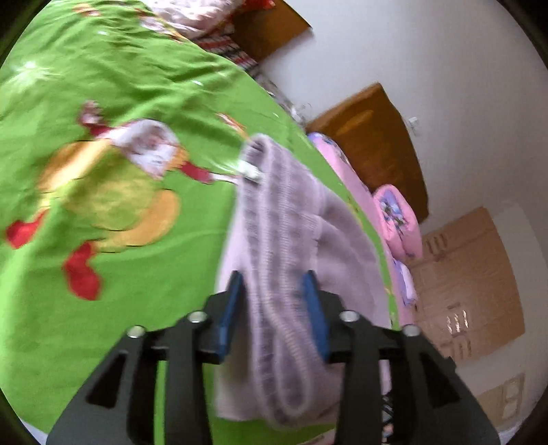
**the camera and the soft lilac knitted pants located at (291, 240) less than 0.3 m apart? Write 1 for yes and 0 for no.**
1

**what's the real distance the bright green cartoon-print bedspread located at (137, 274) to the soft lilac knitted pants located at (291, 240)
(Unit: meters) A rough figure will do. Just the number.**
0.09

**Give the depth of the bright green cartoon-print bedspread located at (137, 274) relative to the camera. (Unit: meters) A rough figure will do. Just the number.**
0.09

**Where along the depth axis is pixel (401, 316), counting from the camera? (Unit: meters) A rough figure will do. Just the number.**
1.09

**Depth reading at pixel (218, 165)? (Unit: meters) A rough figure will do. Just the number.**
0.18

